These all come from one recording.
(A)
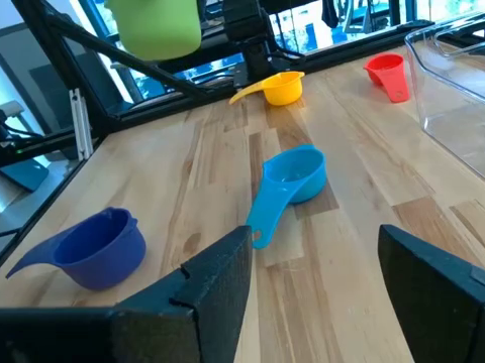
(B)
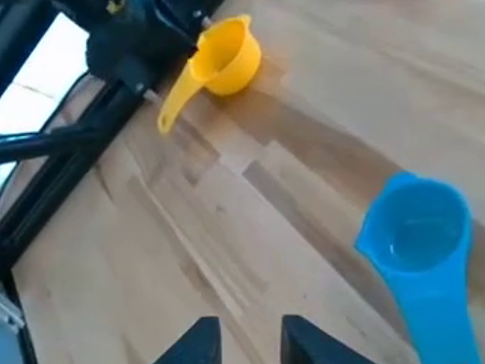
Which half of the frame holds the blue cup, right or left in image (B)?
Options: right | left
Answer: right
